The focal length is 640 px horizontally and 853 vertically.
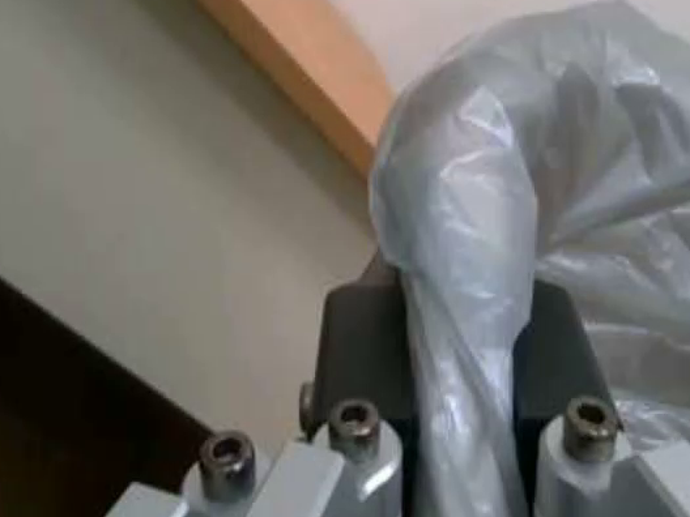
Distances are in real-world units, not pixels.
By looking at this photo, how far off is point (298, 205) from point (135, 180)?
7.4 centimetres

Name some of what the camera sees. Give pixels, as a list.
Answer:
- garbage bag (464,222)

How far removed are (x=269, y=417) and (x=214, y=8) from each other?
0.568 feet

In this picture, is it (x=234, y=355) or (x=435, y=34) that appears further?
(x=435, y=34)

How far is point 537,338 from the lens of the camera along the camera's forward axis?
11.3cm

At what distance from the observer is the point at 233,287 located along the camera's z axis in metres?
0.322

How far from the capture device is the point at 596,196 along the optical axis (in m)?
0.132

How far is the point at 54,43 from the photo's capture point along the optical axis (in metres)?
0.264

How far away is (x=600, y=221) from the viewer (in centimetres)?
13.5

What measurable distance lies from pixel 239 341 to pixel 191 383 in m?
0.031

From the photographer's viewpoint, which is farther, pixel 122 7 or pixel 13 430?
pixel 13 430

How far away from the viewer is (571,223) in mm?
137

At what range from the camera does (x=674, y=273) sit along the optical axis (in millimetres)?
139

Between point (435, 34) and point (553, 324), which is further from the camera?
point (435, 34)

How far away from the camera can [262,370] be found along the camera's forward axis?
13.53 inches

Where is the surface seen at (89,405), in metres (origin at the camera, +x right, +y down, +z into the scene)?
(-0.237, 0.103, 0.605)

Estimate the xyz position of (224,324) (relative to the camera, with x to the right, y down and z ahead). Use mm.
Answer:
(-61, 25, 329)

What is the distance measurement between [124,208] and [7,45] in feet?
0.223
